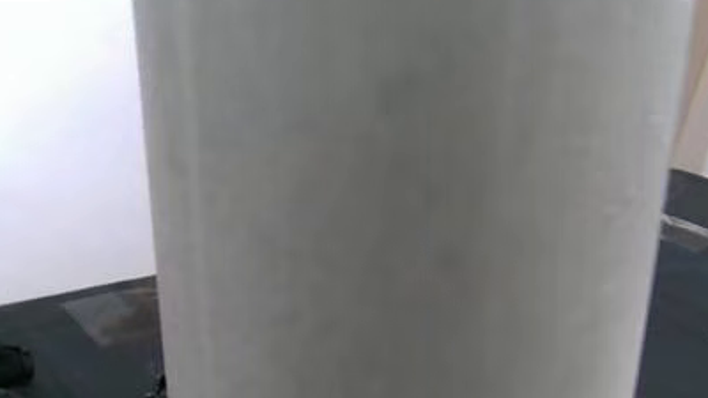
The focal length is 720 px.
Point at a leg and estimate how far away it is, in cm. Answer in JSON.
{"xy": [399, 296], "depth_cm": 4.9}
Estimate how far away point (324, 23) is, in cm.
4.6
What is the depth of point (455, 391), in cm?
5.0
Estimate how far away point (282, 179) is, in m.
0.049
